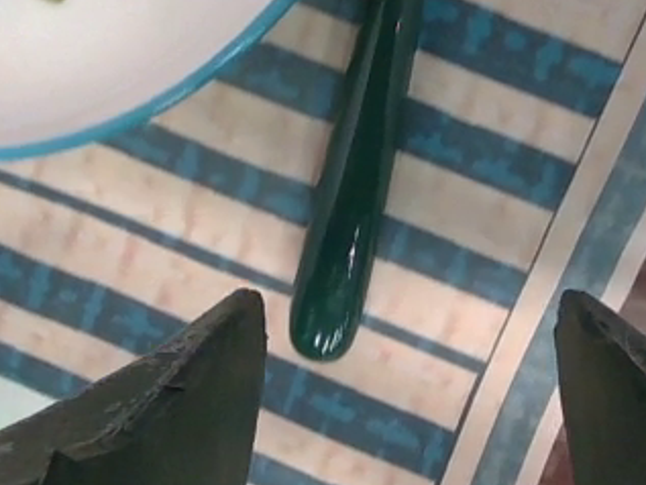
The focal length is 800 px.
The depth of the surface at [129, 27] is 6.0 in.
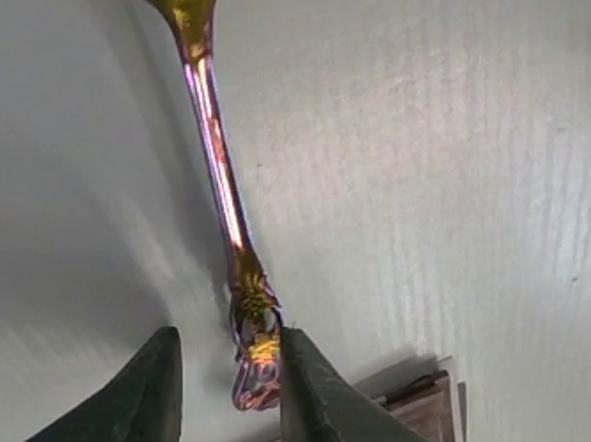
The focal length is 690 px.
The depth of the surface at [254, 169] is 5.0 in.
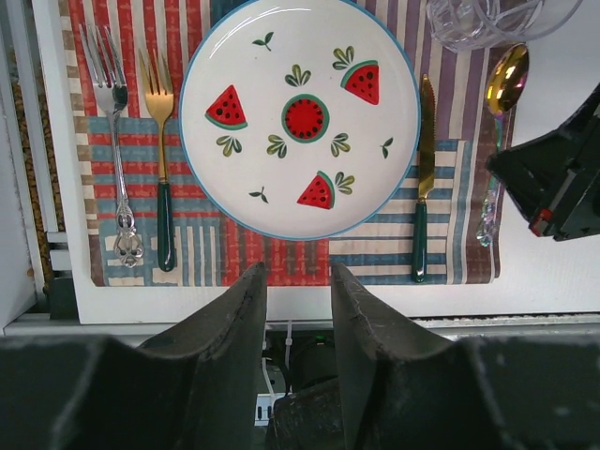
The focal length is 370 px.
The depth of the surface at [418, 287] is 15.0 in.
